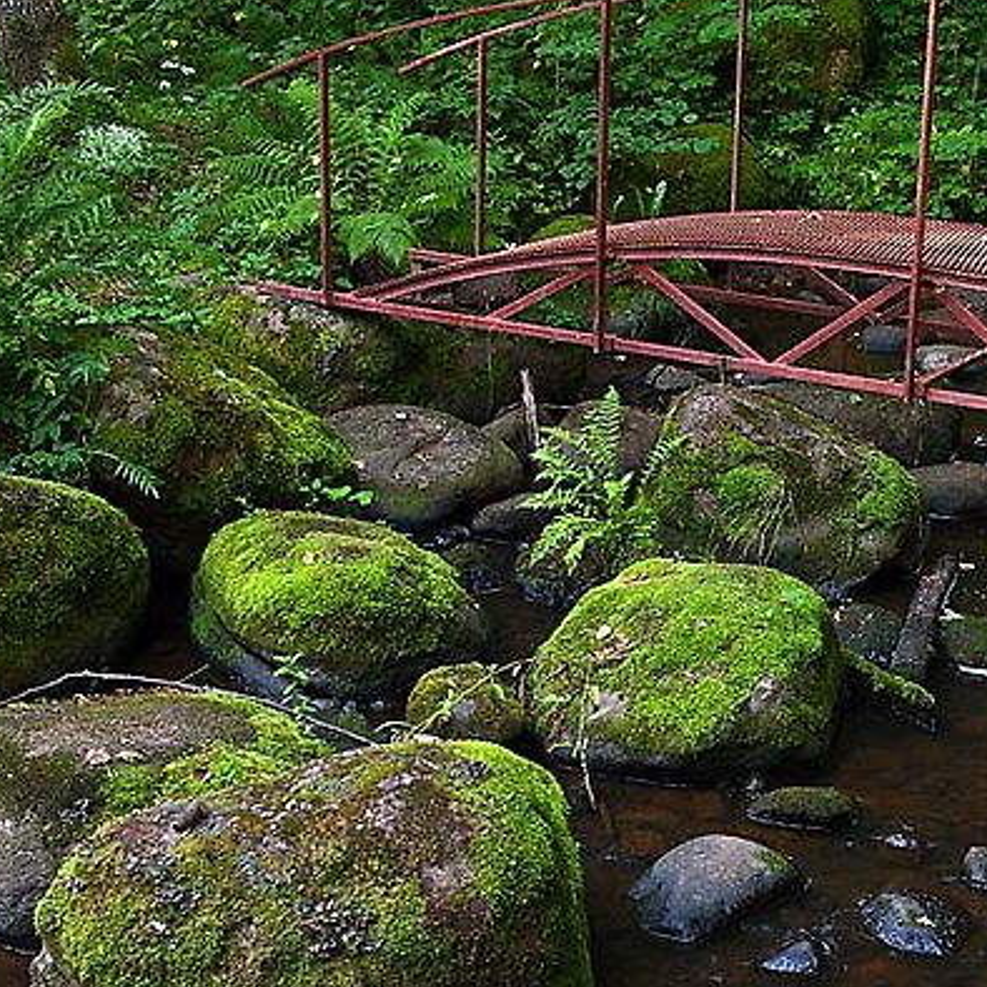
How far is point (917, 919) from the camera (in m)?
5.254
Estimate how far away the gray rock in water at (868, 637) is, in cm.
724.2
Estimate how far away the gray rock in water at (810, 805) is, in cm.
588.3
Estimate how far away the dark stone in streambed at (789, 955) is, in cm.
512.5
